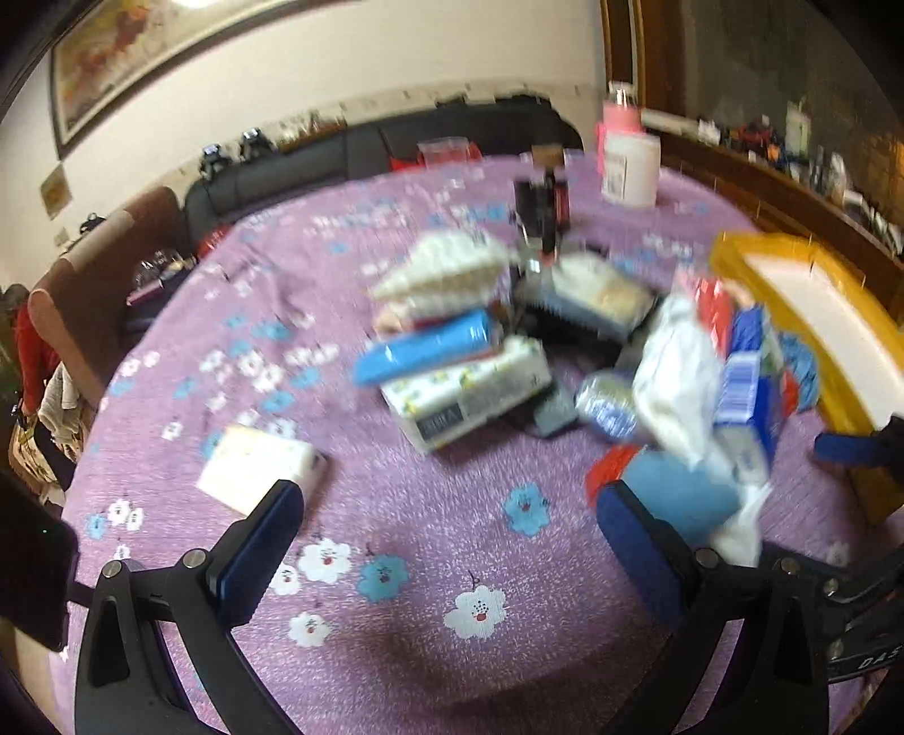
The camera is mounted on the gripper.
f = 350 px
Held up as a printed transparency and seen from its printed side, which side of the teal glove would the flowered tissue pack at (469,390) be on, left or right?
left
To start with the leftmost of the two items in the image, which should the arm pick up, the teal glove or the striped pouch?
the striped pouch
Would the part of the white towel at (678,368) be in the half of this photo touching the neighbouring image if the neighbour went on the right?
yes
Cropping away the lower part of the picture bit by bit, which of the teal glove or the striped pouch is the last to remain?
the striped pouch
